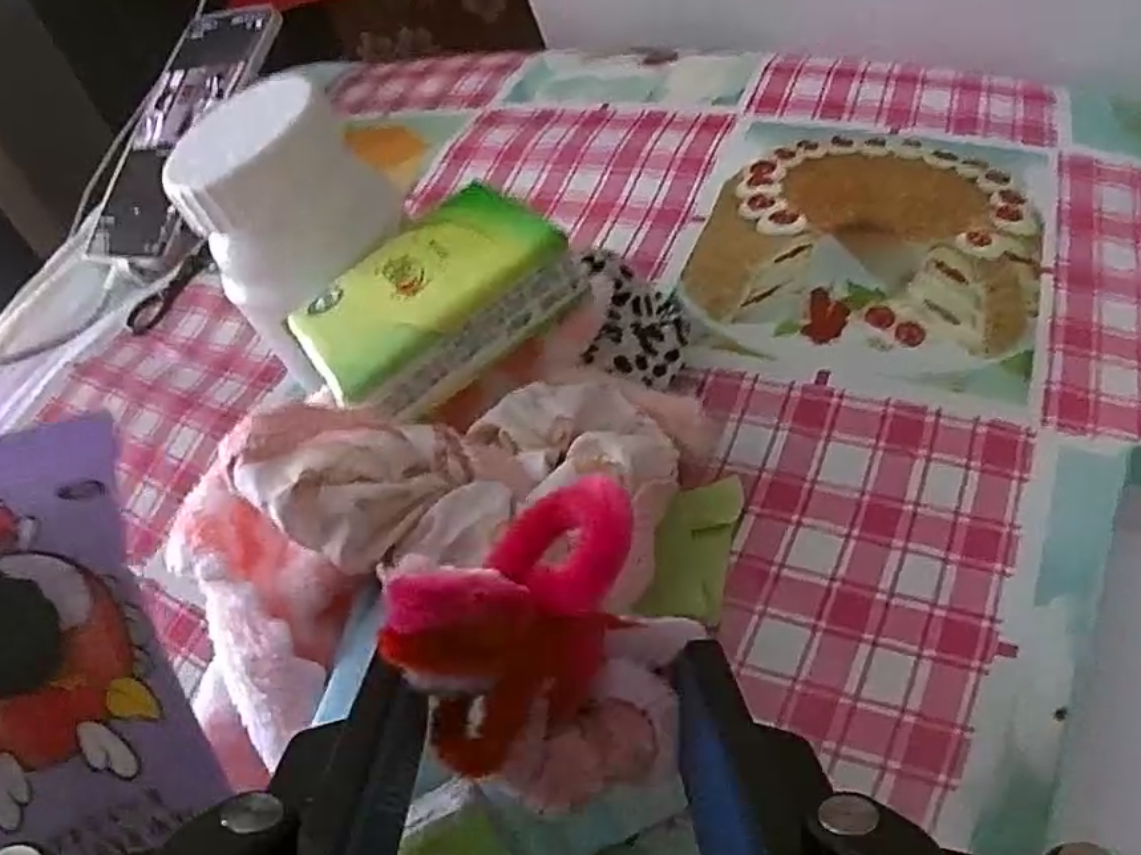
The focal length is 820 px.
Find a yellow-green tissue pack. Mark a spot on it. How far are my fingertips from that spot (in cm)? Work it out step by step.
Where the fingertips would meet: at (545, 670), depth ≈ 12.9 cm
Yellow-green tissue pack: at (484, 272), depth ≈ 17.8 cm
Forward = object depth - fingertip depth = 17.8 - 12.9 = 4.9 cm
Right of the fingertips ≈ -1.3 cm
Down from the fingertips ≈ -7.5 cm
Total distance = √(forward² + right² + down²) = √(4.9² + (-1.3)² + (-7.5)²) = 9.1 cm
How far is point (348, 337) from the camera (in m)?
0.18
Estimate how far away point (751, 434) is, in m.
0.21
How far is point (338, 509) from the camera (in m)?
0.14
